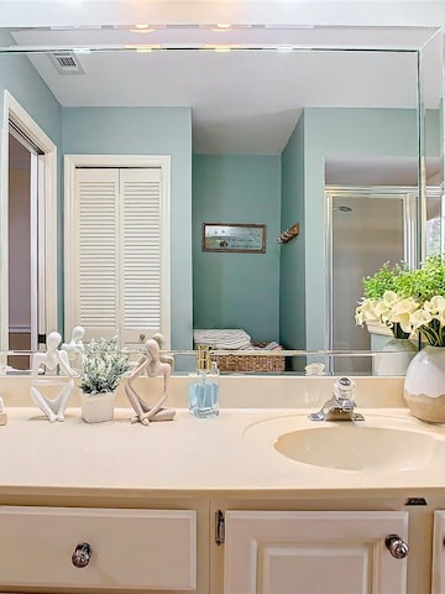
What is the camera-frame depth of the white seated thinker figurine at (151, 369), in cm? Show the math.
Edges: (156, 333), (159, 421)
True span parallel to the image plane ≈ 25.7 cm
Apparent span = √((159 − 156)² + (421 − 333)²) = 88 px
Focal length ≈ 440 px
Depth = focal length × true span / apparent span = 440 × 25.7 / 88 = 128.5 cm
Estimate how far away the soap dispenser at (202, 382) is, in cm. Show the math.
Edges: (204, 346), (204, 417)
True span parallel to the image plane ≈ 21.3 cm
Apparent span = 417 − 346 = 71 px
Depth = focal length × true span / apparent span = 440 × 21.3 / 71 = 132.0 cm
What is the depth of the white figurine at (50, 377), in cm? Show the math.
Edges: (56, 331), (50, 421)
True span parallel to the image plane ≈ 28.7 cm
Apparent span = √((56 − 50)² + (421 − 331)²) = 90 px
Depth = focal length × true span / apparent span = 440 × 28.7 / 90 = 140.3 cm
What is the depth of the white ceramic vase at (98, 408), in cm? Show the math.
Edges: (80, 408), (114, 408)
True span parallel to the image plane ≈ 9.6 cm
Apparent span = 114 − 80 = 34 px
Depth = focal length × true span / apparent span = 440 × 9.6 / 34 = 124.2 cm
